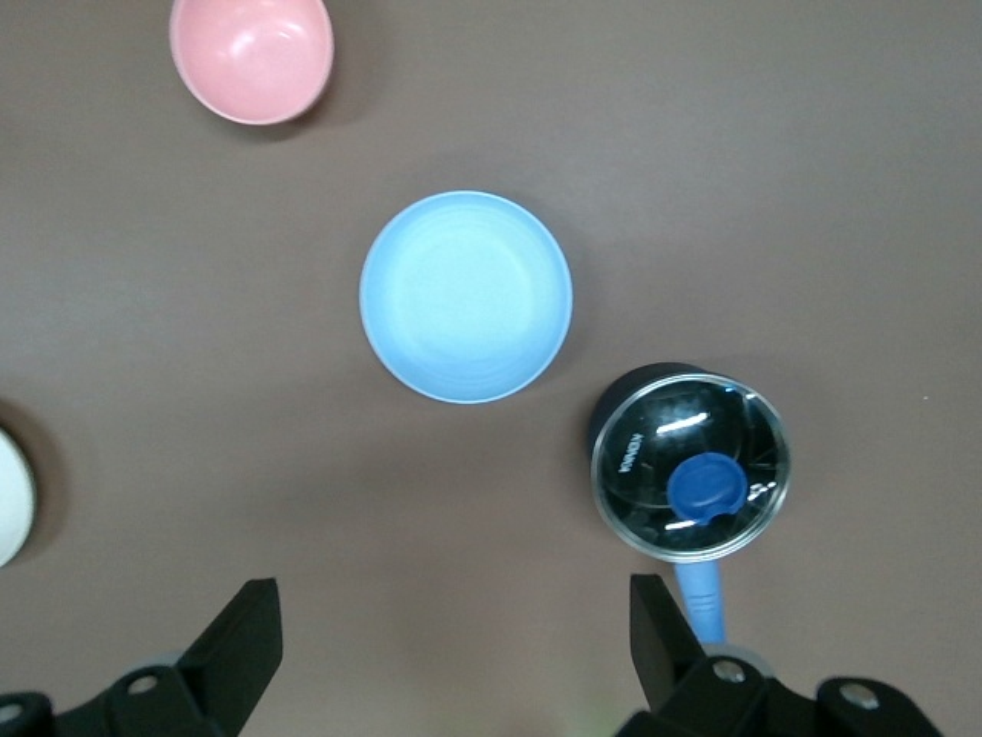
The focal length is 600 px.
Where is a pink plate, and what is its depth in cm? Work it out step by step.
Pixel: (253, 57)
Edge pixels: (175, 62), (332, 62)
Size in pixels = 332 - 175 = 157 px
Actual size ≈ 13.6 cm
Depth = focal length × actual size / size in pixels = 600 × 13.6 / 157 = 52.0 cm
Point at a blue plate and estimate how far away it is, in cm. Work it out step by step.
Pixel: (465, 275)
Edge pixels: (466, 192), (466, 403)
Size in pixels = 403 - 192 = 211 px
Actual size ≈ 20.0 cm
Depth = focal length × actual size / size in pixels = 600 × 20.0 / 211 = 56.9 cm
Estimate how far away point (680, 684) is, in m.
0.106
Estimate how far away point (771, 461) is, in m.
0.529
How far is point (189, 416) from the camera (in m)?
0.606
